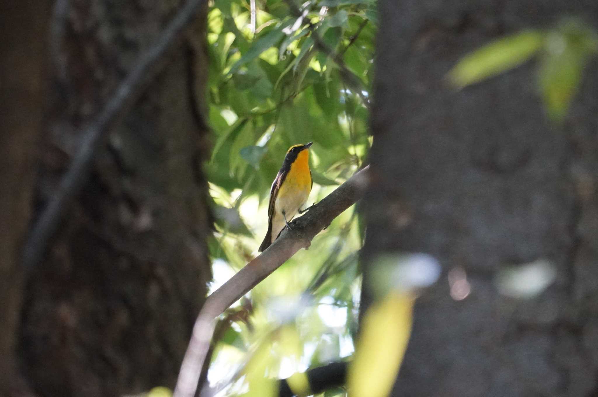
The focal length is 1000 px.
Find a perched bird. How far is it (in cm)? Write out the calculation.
Position in the image: (288, 191)
Opposite edges: (262, 251), (306, 143)
Span in the image = √((306 − 262)² + (251 − 143)²) = 117 px
True span ≈ 12.0 cm
Depth = focal length × true span / span in the image = 1000 × 12.0 / 117 = 102.6 cm
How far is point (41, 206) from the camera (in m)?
0.39
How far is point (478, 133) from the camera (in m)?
0.38
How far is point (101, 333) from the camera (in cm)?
39.5
